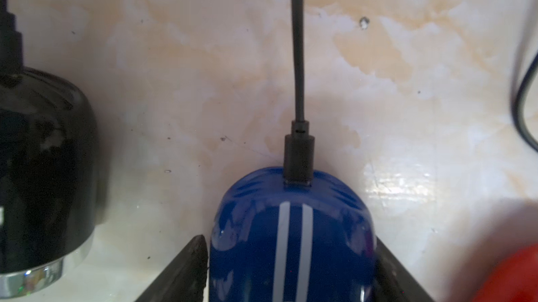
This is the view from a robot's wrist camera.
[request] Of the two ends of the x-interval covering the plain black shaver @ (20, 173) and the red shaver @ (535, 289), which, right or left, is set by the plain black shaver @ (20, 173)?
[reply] left
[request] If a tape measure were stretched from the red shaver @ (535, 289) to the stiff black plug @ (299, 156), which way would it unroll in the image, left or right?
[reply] left
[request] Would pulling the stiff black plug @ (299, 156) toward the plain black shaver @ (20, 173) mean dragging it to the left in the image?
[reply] yes
